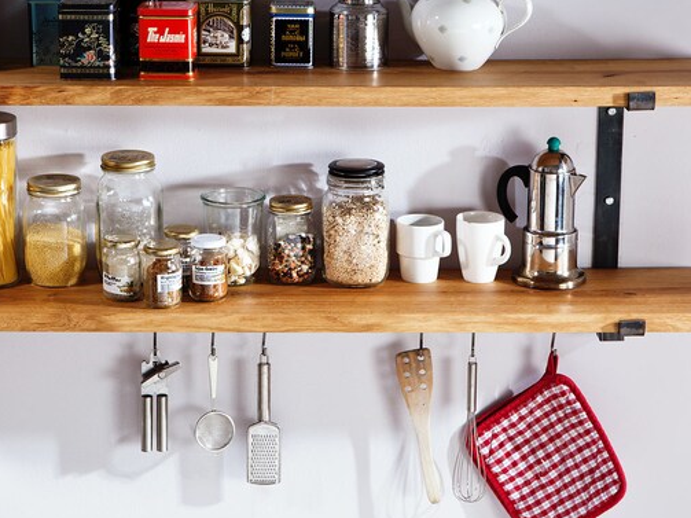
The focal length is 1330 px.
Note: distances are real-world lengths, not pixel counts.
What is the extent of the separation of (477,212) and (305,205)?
0.90 ft

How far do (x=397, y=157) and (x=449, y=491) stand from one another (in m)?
0.56

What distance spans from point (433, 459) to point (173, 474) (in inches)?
16.6

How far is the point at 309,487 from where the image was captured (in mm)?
2185

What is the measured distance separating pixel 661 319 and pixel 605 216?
0.73ft

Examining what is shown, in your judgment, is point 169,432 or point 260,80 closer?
point 260,80

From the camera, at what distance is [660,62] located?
199 cm

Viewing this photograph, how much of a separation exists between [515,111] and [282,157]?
0.36 meters

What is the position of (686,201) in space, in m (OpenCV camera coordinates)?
(0.52, -0.09, 2.07)

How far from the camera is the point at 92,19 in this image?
177 cm

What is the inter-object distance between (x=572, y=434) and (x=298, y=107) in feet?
2.21

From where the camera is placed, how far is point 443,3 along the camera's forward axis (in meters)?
1.84

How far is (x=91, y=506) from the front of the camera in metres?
2.17

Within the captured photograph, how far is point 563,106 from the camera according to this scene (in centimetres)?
188

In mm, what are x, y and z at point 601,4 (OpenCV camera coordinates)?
(378, -377, 1993)

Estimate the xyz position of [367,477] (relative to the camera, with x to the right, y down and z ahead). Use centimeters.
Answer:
(4, 36, 218)

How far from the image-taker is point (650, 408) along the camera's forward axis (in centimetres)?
216

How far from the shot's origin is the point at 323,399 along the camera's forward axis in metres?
2.14

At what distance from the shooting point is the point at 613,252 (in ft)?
6.82
